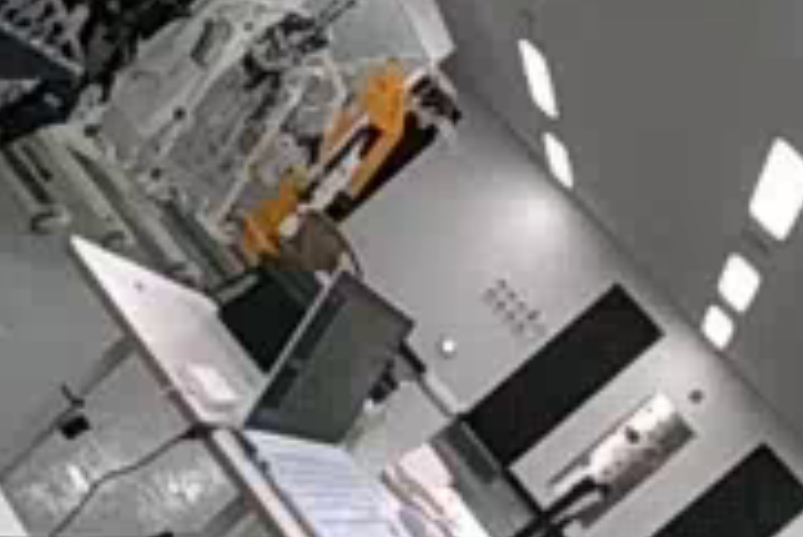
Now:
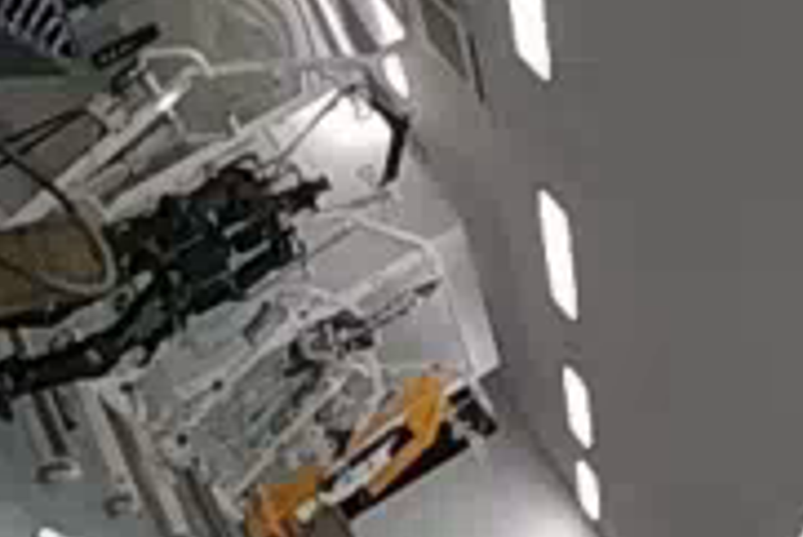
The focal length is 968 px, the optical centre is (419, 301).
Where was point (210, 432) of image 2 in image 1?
[182, 162]
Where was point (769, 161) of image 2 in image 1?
out of view
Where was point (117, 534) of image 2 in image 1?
hidden
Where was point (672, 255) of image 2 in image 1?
out of view
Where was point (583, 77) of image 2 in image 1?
out of view
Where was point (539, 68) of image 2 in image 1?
out of view
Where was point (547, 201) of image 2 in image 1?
out of view
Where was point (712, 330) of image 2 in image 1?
out of view
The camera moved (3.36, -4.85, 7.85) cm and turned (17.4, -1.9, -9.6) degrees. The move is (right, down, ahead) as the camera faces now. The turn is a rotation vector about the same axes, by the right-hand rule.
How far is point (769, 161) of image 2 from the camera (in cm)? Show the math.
Match in image 1: out of view, so can't triangulate
Depth ≈ 336.0 cm
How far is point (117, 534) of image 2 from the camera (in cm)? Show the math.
Match in image 1: hidden, so can't triangulate
Depth ≈ 370.8 cm
